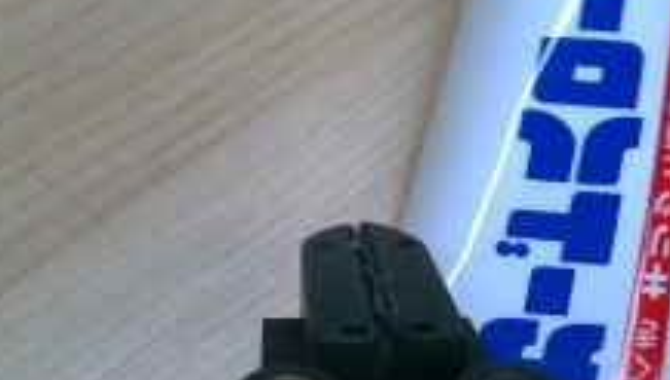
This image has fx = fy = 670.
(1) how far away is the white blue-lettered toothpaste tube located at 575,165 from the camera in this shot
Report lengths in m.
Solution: About 0.121 m.
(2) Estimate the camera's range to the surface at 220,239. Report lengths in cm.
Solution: About 13.1 cm.
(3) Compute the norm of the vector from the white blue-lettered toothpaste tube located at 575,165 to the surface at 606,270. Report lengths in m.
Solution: About 0.019 m.
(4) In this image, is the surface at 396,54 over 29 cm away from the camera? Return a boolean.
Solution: False
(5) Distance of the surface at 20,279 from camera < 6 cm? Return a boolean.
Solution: False
